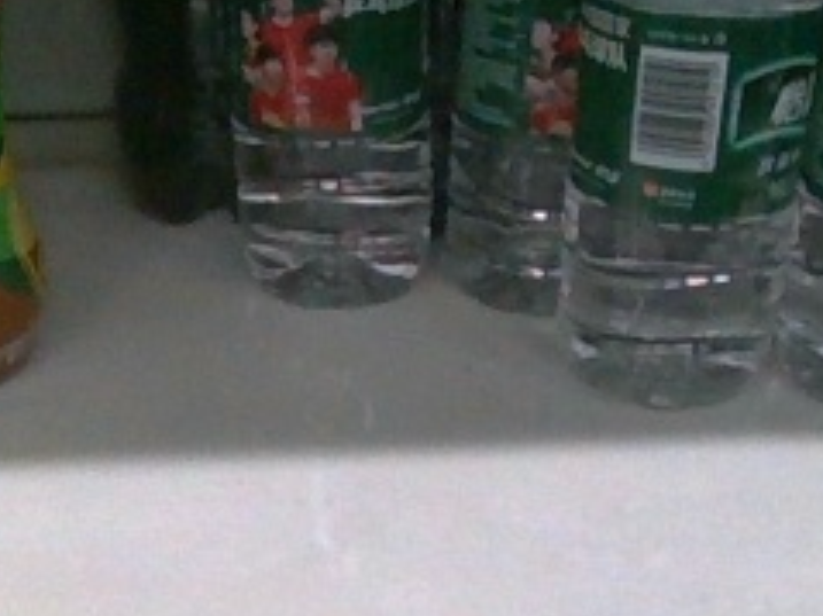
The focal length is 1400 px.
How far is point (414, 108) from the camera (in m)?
0.439
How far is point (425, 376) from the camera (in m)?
0.427
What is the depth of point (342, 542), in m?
0.353
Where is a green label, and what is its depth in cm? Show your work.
Location: (690, 98)
Edge pixels: (585, 106), (808, 116)
Apparent size = sqrt((808 - 585)^2 + (116 - 106)^2) = 223 px
Real size ≈ 5.8 cm
Depth = focal length * real size / apparent size = 1400 * 5.8 / 223 = 36.4 cm
